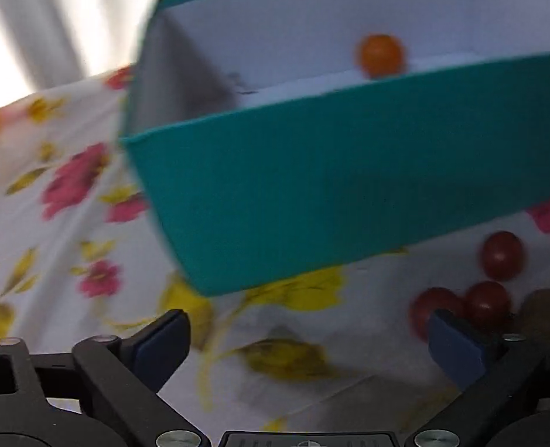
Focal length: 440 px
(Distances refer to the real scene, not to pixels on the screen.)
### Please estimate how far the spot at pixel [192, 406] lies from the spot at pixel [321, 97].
Looks like 153mm.

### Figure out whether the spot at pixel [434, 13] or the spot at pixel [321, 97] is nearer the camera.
The spot at pixel [321, 97] is closest.

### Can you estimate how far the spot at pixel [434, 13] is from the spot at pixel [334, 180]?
Roughly 258mm.

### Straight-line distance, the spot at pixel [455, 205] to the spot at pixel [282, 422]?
About 142mm, straight-line.

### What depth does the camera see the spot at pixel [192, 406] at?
Roughly 198mm from the viewpoint.

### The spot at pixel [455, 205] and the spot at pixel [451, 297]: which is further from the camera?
The spot at pixel [455, 205] is farther.

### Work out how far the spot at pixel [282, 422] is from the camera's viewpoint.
185mm from the camera.

